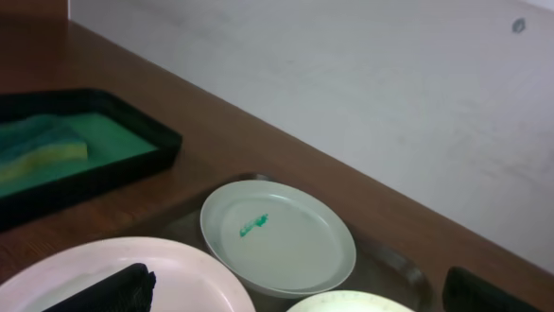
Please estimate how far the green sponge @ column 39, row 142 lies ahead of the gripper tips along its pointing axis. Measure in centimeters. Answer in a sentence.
Looking down the gripper's axis, the fingertips are behind the green sponge @ column 39, row 142 by 25.0cm.
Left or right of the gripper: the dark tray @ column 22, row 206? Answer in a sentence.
For alignment with the dark tray @ column 22, row 206, the direction of travel is left.
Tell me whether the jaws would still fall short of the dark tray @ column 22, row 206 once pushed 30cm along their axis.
no
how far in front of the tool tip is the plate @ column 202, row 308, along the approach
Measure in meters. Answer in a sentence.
The forward offset of the plate @ column 202, row 308 from the gripper's fingertips along the gripper's axis is 0.115m.
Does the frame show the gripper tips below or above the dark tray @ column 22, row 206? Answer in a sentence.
In the frame, the gripper tips are below the dark tray @ column 22, row 206.
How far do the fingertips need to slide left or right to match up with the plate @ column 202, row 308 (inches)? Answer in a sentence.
The lateral move that lines the hand up with the plate @ column 202, row 308 is 3.2in left.
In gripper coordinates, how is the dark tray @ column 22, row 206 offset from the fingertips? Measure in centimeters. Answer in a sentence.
Using the gripper's own axes, the move from the fingertips to the dark tray @ column 22, row 206 is 24.2cm left, 7.0cm down and 15.5cm forward.
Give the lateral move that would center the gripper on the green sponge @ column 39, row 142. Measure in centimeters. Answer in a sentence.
In the left-right direction, the green sponge @ column 39, row 142 is displaced from the claw by 29.2cm left.
